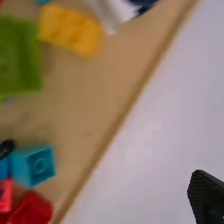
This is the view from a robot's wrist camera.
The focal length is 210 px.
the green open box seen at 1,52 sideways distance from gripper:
Left 7 cm.
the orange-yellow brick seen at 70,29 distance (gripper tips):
14 cm.
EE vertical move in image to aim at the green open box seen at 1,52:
Up.
